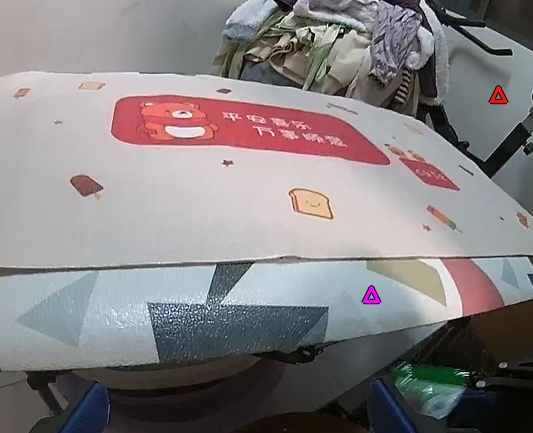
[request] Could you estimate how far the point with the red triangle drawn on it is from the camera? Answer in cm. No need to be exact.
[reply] 127
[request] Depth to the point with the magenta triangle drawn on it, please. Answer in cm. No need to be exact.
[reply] 25
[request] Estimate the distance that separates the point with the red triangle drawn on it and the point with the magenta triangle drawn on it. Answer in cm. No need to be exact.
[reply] 156
